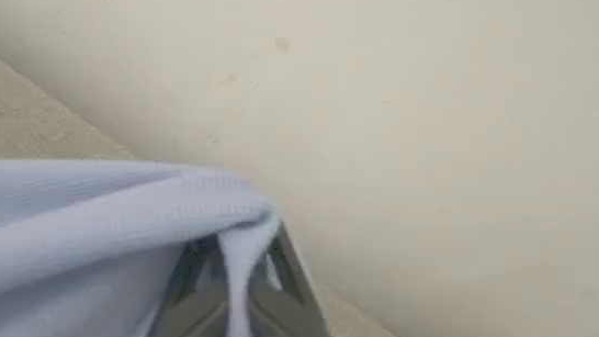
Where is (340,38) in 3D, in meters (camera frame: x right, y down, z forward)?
(0.024, -0.079, 0.332)

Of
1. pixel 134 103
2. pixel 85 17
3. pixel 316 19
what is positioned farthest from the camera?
pixel 134 103

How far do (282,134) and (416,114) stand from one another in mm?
98

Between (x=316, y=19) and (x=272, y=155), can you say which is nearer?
(x=316, y=19)

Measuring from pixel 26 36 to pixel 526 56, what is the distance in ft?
1.204

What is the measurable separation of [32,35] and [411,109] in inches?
11.98

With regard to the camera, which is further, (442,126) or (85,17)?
(85,17)

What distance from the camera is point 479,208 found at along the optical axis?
1.260ft

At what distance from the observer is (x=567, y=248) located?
0.382 meters

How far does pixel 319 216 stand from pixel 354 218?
2.9cm

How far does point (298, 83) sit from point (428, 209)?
13.0cm

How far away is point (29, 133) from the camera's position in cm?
27.8

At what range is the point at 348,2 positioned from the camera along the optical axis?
31.5cm

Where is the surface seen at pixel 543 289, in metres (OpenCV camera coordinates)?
(0.175, 0.087, 0.415)

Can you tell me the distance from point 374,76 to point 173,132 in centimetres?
17.8

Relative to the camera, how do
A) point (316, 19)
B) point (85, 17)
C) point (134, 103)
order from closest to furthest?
point (316, 19) → point (85, 17) → point (134, 103)

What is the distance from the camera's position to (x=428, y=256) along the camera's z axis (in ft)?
1.417

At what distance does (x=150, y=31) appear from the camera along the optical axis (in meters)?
0.375

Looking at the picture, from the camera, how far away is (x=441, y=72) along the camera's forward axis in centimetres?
32.6

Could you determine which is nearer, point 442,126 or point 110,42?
point 442,126

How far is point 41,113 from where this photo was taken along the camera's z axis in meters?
0.291

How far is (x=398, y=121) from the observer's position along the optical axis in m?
0.359

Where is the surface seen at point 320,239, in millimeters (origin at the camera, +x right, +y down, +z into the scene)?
(17, 60, 462)
